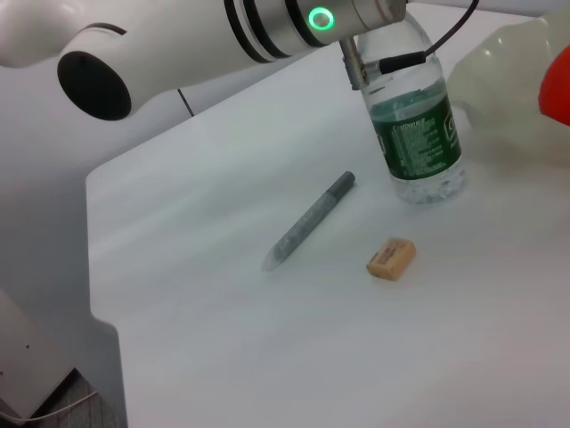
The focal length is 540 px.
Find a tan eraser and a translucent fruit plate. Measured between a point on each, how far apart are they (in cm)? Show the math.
Tan eraser: at (391, 259), depth ≈ 38.8 cm
Translucent fruit plate: at (503, 85), depth ≈ 50.0 cm
Offset across the image ≈ 19.5 cm
Depth offset = 50.0 - 38.8 = 11.2 cm
Distance = sqrt(offset across the image^2 + depth offset^2) = sqrt(19.5^2 + 11.2^2) = 22.5 cm
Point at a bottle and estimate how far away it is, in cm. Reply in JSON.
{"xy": [415, 133], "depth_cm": 40.1}
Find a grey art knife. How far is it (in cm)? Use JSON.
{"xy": [309, 221], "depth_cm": 47.3}
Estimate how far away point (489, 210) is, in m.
0.41
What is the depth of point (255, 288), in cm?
44.1
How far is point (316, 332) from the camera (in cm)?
37.5
